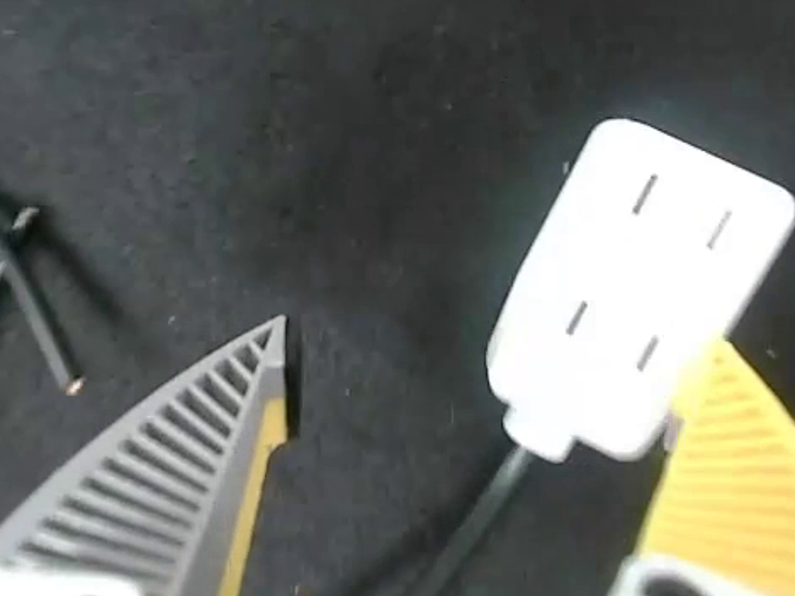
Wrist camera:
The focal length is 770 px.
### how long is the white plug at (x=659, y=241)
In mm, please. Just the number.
57

